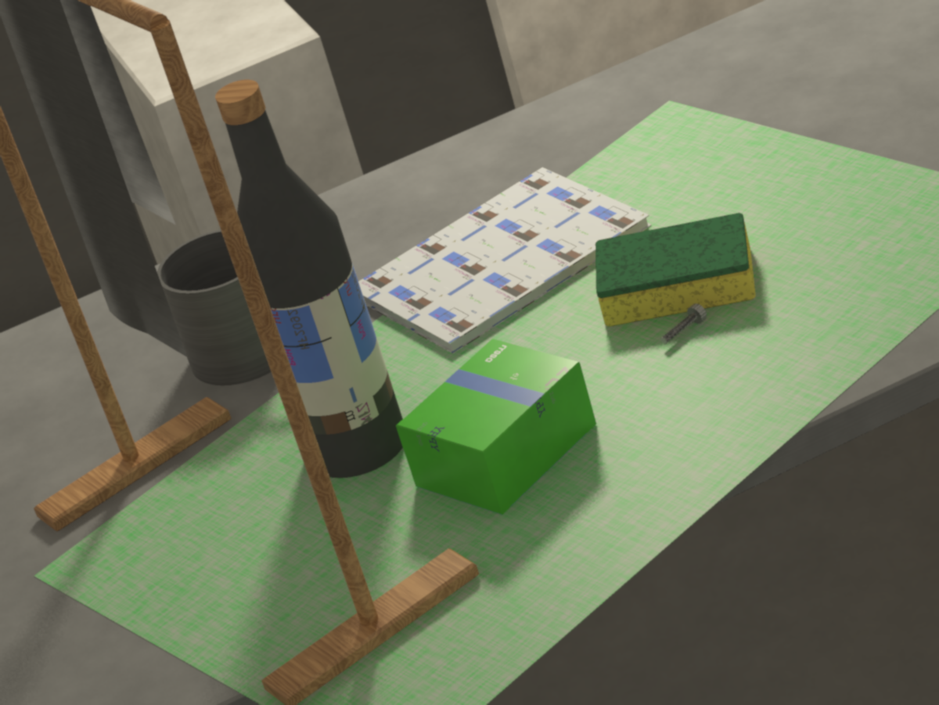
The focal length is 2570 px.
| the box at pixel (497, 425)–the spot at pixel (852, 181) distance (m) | 0.42 |
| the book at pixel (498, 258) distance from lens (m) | 2.02 |
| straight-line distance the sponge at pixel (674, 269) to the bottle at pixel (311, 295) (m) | 0.30 |
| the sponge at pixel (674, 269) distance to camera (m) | 1.91 |
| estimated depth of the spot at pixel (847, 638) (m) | 2.97 |
